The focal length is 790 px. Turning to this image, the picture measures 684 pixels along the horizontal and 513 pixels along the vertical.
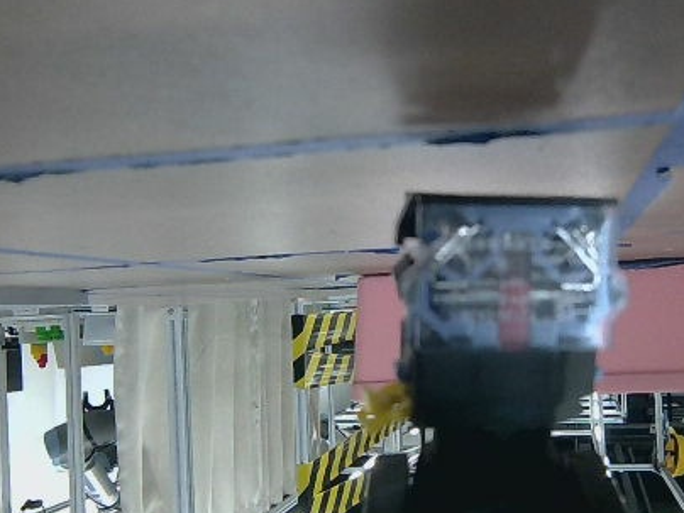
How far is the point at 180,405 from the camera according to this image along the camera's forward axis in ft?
5.135

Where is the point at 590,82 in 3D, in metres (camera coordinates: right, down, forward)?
(0.035, -0.025, 0.110)

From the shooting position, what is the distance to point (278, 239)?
0.326 meters

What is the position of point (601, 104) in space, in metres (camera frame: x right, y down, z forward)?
(0.041, -0.024, 0.122)

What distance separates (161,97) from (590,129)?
7.4 cm

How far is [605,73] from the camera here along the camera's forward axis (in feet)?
0.344

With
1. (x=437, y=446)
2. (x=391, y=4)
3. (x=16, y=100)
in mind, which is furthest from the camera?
(x=437, y=446)

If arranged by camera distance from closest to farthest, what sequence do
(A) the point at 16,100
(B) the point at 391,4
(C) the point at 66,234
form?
(B) the point at 391,4 < (A) the point at 16,100 < (C) the point at 66,234

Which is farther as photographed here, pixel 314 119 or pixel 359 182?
pixel 359 182

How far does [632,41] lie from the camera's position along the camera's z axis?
0.092m

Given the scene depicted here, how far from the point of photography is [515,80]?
108mm

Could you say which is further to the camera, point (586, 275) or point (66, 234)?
point (66, 234)

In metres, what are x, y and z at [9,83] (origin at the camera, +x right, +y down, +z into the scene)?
(-0.042, -0.022, 0.106)

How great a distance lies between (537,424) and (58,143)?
9.4cm

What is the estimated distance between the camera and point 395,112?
0.408 ft

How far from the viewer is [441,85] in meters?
0.110

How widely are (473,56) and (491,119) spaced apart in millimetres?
34

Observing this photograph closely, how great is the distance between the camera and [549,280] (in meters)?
0.124

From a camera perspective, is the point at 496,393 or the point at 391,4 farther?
the point at 496,393

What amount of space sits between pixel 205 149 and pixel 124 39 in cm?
6.0

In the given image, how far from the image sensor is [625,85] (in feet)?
0.364
